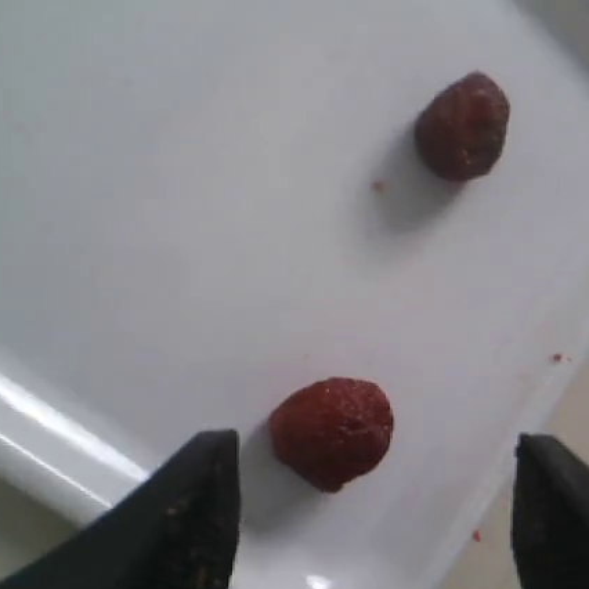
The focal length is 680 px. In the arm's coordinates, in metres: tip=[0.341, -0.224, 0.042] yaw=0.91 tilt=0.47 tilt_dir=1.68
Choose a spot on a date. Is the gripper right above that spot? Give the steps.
Date: pixel (331, 433)
Spot straight below the gripper: (330, 437)
Gap right in the image: about -0.001 m
Gap up in the image: about 0.001 m
Image right, in the arm's axes = (cos(yaw), sin(yaw)) = (cos(0.91), sin(0.91)) = (0.614, 0.790)
Image up, in the arm's axes = (-sin(yaw), cos(yaw)) = (-0.790, 0.614)
Move = gap right * image right + gap up * image up = -0.001 * (0.614, 0.790) + 0.001 * (-0.790, 0.614) = (-0.001, 0.000) m
New position = tip + move = (0.341, -0.224) + (-0.001, 0.000) = (0.340, -0.224) m
Length of the move = sqrt((-0.001)^2 + 0.000^2) = 0.001 m
Lined up (within 0.02 m)? 0.001 < 0.02, so yes
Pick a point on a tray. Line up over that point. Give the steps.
Tray: pixel (20, 416)
Spot straight below the gripper: (330, 437)
Gap right in the image: about -0.065 m
Gap up in the image: about 0.005 m
Image right, in the arm's axes = (cos(yaw), sin(yaw)) = (cos(0.91), sin(0.91)) = (0.614, 0.790)
Image up, in the arm's axes = (-sin(yaw), cos(yaw)) = (-0.790, 0.614)
Move = gap right * image right + gap up * image up = -0.065 * (0.614, 0.790) + 0.005 * (-0.790, 0.614) = (-0.044, -0.048) m
New position = tip + move = (0.341, -0.224) + (-0.044, -0.048) = (0.297, -0.272) m
Length of the move = sqrt((-0.044)^2 + (-0.048)^2) = 0.065 m
Already lined up (within 0.02 m)? 0.065 >= 0.02, so no
